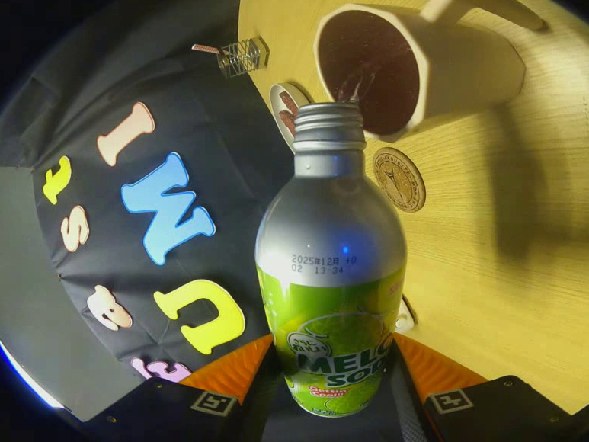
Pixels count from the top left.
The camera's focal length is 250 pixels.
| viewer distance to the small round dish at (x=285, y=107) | 51.3cm |
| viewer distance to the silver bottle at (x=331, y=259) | 7.9cm |
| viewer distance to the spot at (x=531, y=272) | 16.2cm |
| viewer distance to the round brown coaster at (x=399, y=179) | 30.2cm |
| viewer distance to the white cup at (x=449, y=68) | 7.2cm |
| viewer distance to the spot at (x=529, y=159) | 12.3cm |
